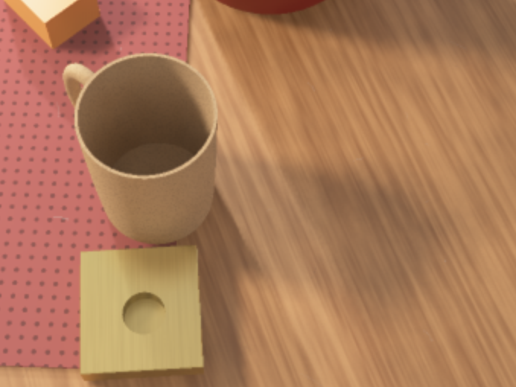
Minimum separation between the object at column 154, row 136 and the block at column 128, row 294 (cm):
0.9 cm
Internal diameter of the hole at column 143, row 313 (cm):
2.7 cm
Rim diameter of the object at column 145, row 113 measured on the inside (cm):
7.9 cm
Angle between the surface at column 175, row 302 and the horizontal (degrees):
0 deg
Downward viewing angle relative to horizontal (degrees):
66 deg
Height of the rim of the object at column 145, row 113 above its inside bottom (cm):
10.7 cm
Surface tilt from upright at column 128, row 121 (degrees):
2 deg
